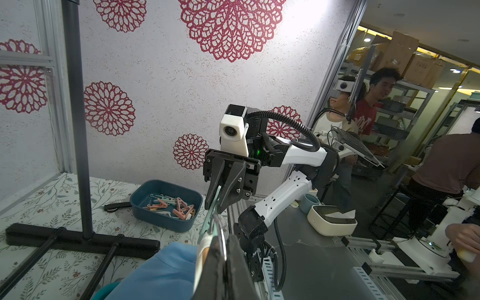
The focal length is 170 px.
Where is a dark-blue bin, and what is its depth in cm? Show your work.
Pixel: (157, 186)
Edges: (157, 226), (171, 183)
Apparent size = sqrt((171 - 157)^2 + (226 - 183)^2) = 45 px
Actual size ≈ 17.4 cm
Depth = focal length * actual size / apparent size = 170 * 17.4 / 45 = 65.7 cm
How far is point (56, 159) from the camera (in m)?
0.665
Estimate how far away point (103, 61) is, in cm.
61.7
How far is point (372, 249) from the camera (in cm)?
72.6
